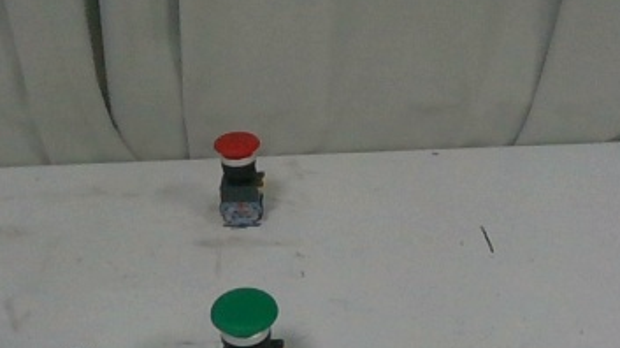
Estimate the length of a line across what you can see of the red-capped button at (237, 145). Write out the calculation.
Physical size ≈ 3.6 cm
Edge pixels: (215, 145), (259, 145)
Size in pixels = 259 - 215 = 44 px
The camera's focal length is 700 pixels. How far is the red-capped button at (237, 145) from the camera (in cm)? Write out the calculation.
Depth = focal length * physical size / size in pixels = 700 * 3.6 / 44 = 57.3 cm
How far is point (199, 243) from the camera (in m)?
0.592
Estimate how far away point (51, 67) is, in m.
0.635
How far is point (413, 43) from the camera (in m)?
0.641
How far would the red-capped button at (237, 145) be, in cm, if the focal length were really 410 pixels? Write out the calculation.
Depth = focal length * physical size / size in pixels = 410 * 3.6 / 44 = 33.5 cm
